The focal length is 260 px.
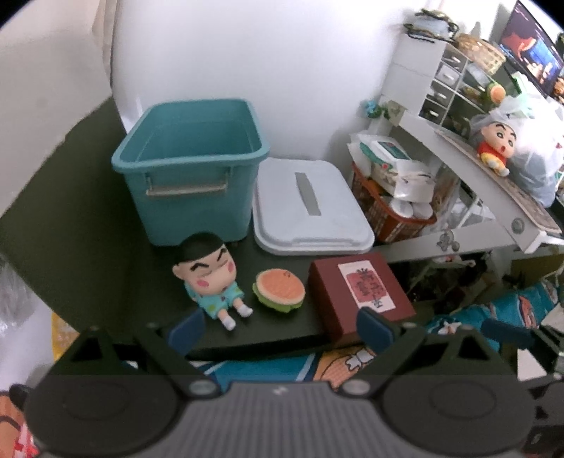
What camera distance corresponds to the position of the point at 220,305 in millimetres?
292

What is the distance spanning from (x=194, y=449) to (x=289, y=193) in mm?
451

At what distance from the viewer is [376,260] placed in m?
0.348

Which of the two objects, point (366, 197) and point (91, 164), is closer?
point (91, 164)

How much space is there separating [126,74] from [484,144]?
0.719 meters

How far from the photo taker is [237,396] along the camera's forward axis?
0.173ft

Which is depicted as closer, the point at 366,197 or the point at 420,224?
the point at 420,224

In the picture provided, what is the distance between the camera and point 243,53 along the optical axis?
1.402ft

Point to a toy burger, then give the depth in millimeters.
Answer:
[278, 291], 309 millimeters

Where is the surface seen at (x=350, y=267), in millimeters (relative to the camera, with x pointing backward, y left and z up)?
(-331, -92, -26)

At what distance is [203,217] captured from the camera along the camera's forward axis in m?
0.338

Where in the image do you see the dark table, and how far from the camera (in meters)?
[88,218], 0.276 meters

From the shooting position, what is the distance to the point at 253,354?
0.298 meters

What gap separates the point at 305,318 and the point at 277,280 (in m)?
0.060

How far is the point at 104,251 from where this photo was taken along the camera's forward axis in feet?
0.999

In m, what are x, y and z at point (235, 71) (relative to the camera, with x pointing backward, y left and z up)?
(-0.456, 0.094, 0.376)

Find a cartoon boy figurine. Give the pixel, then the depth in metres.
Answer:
(212, 278), 0.268 metres

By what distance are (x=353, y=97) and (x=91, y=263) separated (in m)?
0.629

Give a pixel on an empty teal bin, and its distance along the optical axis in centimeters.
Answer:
[190,165], 26.2 centimeters

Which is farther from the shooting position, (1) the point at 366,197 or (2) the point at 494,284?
(2) the point at 494,284

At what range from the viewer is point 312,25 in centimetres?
39.6

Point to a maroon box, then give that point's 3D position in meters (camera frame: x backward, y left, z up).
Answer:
(359,292), at (-0.305, -0.098, -0.054)
